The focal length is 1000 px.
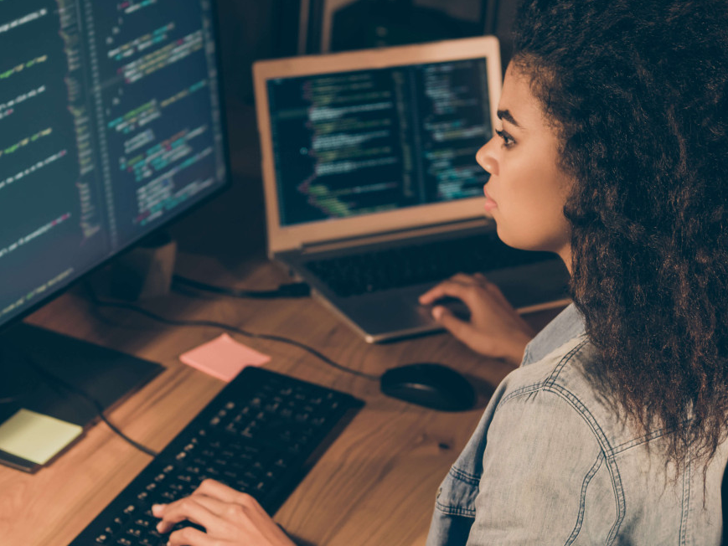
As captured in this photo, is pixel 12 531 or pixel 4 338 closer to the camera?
pixel 12 531

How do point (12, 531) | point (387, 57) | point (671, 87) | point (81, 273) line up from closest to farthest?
point (671, 87) → point (12, 531) → point (81, 273) → point (387, 57)

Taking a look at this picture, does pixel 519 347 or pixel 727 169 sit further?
pixel 519 347

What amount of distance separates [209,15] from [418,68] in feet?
1.10

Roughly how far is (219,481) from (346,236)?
550 mm

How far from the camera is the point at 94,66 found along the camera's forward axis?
41.2 inches

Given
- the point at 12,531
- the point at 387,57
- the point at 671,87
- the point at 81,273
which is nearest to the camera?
the point at 671,87

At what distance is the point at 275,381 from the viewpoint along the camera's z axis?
108 cm

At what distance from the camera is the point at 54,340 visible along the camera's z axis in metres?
1.17

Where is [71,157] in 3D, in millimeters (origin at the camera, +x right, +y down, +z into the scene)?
(-300, -119, 1042)

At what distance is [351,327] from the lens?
1.25 metres

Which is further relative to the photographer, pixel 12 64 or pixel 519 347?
pixel 519 347

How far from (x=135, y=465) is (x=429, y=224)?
63 centimetres

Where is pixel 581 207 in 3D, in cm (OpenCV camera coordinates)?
(15, -5, 70)

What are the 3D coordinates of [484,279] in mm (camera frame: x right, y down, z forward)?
(158, 8, 1301)

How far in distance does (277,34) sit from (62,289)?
1.21 m

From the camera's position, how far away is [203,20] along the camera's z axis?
1.20 meters

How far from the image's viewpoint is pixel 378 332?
48.3 inches

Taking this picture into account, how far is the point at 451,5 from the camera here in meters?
2.21

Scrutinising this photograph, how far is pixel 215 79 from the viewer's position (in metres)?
1.25

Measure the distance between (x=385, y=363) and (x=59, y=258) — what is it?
1.27ft

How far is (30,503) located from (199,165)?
0.49 meters

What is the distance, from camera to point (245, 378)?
1.08 m
